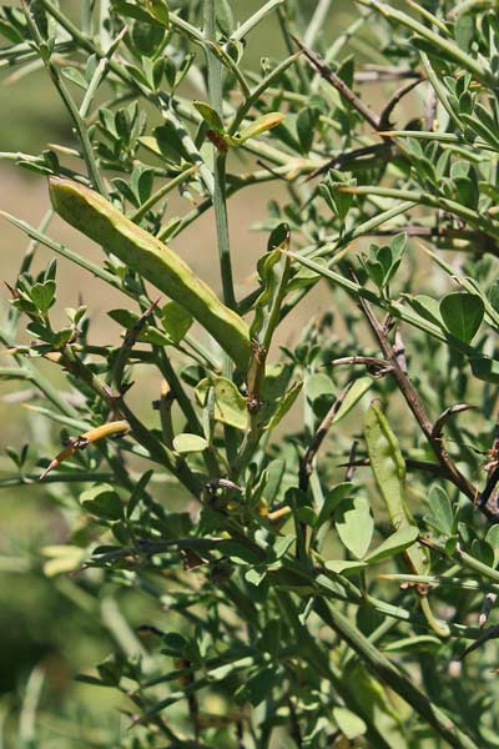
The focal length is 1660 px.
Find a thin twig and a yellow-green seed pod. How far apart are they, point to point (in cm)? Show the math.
Thin twig: pixel (418, 410), depth ≈ 27.0 cm
Yellow-green seed pod: pixel (151, 262), depth ≈ 24.6 cm
Difference in the image plane ≈ 4.8 cm
Depth difference = 27.0 − 24.6 = 2.4 cm
Distance = √(difference in the image plane² + depth difference²) = √(4.8² + 2.4²) = 5.4 cm
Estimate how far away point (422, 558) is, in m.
0.28
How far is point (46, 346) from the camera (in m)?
0.26
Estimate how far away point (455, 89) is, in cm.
26.0
